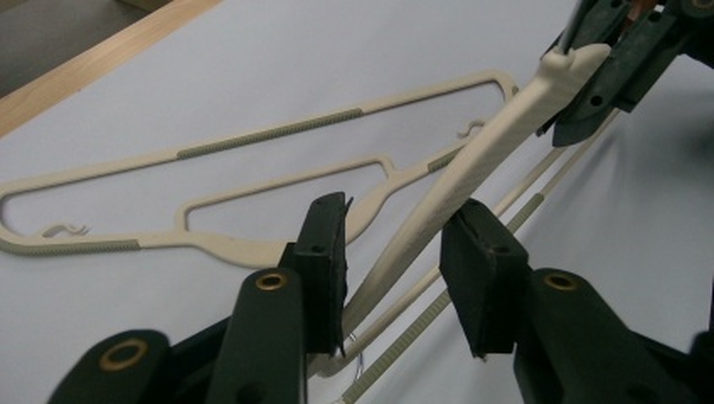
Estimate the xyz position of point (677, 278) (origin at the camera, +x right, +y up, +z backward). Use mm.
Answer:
(188, -45, -213)

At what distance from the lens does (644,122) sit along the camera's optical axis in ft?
0.94

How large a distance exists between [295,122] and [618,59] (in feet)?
0.70

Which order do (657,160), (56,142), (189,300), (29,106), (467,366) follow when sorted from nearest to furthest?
1. (467,366)
2. (189,300)
3. (657,160)
4. (56,142)
5. (29,106)

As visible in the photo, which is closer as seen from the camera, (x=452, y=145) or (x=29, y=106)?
(x=452, y=145)

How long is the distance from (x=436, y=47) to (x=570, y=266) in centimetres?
23.7

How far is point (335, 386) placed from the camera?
0.614 feet

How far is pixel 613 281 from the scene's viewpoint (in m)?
0.21

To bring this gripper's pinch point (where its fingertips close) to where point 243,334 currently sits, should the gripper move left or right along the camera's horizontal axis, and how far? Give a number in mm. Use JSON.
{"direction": "left", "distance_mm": 28}

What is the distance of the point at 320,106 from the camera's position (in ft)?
1.02

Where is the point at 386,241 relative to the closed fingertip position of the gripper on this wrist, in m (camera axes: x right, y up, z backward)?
(0.009, -0.018, -0.121)

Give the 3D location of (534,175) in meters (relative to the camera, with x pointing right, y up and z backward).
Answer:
(0.127, 0.019, -0.261)

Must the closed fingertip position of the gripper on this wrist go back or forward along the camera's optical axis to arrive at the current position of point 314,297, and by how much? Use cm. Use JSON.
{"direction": "back", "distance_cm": 3.5}

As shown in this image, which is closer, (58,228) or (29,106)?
(58,228)

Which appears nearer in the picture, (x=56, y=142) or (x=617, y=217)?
(x=617, y=217)

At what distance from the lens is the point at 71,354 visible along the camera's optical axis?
7.89 inches

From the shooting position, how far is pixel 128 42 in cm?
41.4

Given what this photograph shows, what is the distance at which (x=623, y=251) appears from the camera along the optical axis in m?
0.22

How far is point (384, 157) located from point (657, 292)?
18.6 centimetres

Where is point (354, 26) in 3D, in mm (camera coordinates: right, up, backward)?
(-3, 184, -381)

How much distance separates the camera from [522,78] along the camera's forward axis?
1.057 ft

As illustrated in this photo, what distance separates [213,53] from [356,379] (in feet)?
1.08

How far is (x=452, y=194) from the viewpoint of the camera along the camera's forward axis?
85mm

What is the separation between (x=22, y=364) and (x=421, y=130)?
290 millimetres

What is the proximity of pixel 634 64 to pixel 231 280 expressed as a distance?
0.24 metres

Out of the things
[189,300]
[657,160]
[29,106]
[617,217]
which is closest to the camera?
[189,300]

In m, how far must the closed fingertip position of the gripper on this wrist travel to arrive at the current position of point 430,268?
0.12
